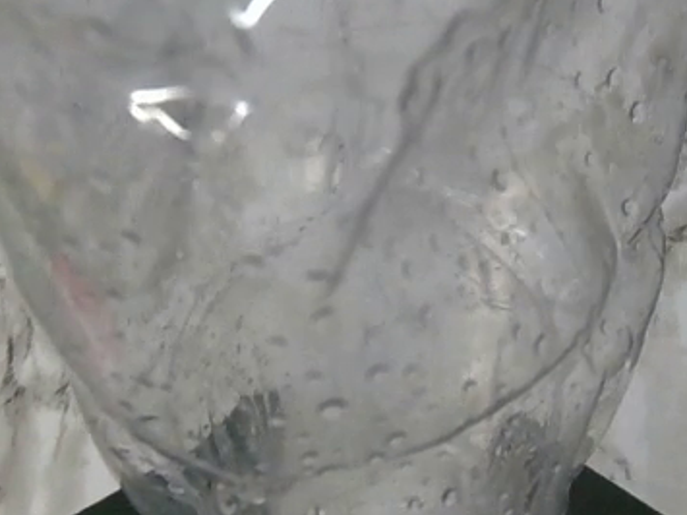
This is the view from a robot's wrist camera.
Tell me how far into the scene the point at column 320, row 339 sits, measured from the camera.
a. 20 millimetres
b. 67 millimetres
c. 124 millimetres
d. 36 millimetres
b
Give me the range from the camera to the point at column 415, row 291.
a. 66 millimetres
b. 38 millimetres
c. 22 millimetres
a
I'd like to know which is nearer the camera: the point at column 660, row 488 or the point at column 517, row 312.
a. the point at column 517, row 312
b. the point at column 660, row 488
a
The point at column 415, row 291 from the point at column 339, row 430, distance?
14 millimetres
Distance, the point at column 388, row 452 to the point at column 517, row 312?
17 millimetres
